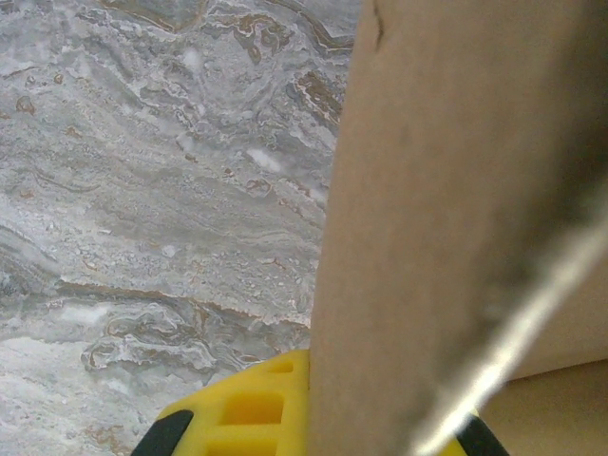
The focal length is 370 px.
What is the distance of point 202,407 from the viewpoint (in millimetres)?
64

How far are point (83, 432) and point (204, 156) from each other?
0.801ft

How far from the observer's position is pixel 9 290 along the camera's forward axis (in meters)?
0.291

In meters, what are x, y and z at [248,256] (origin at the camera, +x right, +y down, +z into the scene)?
(-0.053, 0.024, 0.327)

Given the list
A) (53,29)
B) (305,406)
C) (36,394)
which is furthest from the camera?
(53,29)

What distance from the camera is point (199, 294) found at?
0.317m

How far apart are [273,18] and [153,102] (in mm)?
137

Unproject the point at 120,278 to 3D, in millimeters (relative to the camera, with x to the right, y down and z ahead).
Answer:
(-156, 41, 306)

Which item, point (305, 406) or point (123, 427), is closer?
point (305, 406)

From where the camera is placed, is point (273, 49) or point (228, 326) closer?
point (228, 326)

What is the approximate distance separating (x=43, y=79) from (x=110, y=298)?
0.631ft

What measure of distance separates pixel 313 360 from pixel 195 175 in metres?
0.276

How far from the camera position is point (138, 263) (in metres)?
0.310

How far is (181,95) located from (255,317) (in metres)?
0.206

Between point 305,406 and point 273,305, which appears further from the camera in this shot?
point 273,305

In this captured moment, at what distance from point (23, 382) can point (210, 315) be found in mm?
149

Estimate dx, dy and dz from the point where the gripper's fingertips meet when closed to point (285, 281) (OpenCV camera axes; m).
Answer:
(-0.022, 0.012, 0.238)

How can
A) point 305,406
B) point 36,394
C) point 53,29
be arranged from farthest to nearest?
point 53,29
point 36,394
point 305,406

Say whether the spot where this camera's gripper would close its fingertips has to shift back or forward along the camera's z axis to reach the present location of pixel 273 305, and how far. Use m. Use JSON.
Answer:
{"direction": "forward", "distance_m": 0.234}

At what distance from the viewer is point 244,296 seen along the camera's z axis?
0.323 metres

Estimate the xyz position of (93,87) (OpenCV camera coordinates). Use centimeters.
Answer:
(-18.4, -12.0, 31.5)

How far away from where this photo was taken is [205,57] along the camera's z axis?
0.335m

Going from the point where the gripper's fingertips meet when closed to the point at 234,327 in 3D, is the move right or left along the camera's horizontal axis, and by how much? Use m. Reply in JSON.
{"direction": "left", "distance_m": 0.065}

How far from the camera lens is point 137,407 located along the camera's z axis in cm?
30.0

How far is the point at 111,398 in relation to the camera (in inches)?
11.71

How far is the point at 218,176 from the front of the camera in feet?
1.076

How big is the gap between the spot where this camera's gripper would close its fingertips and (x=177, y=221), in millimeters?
256
